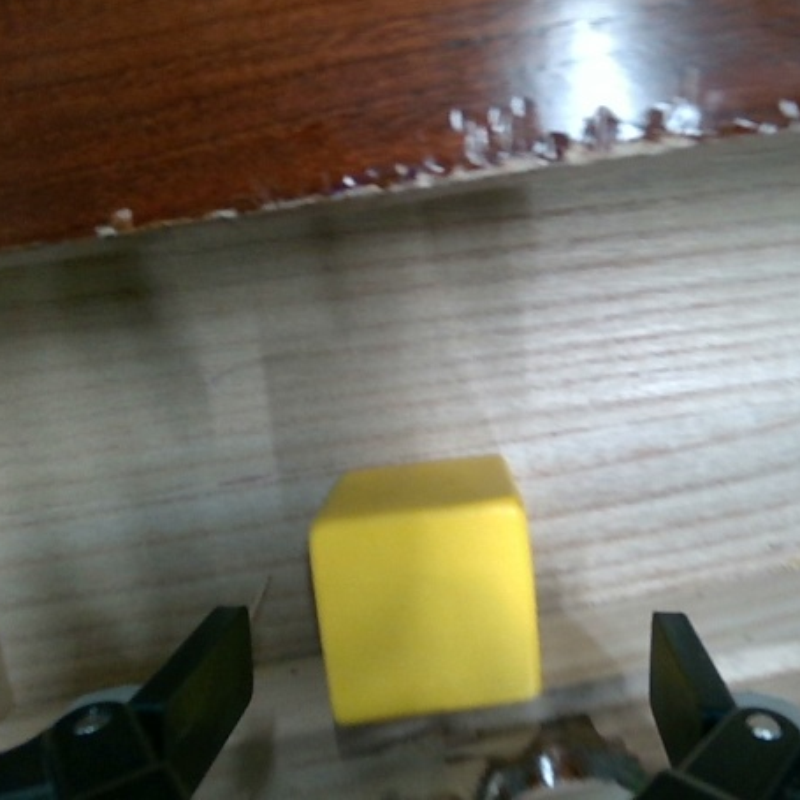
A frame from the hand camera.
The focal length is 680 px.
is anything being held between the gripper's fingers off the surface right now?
no, the gripper is open and isn't holding anything up.
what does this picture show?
a yellow block on a pale wooden surface, with the dark fingers of an open gripper at the bottom and a glossy reddish-brown wooden edge at the top.
Where does the yellow block at x=426, y=586 sit laterally compared with the fingertips? Reply in plain English.
Just about 0.6cm left.
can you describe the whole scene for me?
a yellow block with rounded edges sits on light, grainy wood, between two black gripper fingers that reach in from the bottom corners. across the top is a shiny reddish-brown wooden surface with a chipped edge and a bright reflection. the light wood has some soft shadows on it, and there's a dark, shiny, rough-edged patch near the bottom.
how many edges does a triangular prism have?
a triangular prism has nine edges.
End effector frame, image vertical: up or down toward the yellow block at x=426, y=586? Reply in plain English.
Move the hand up.
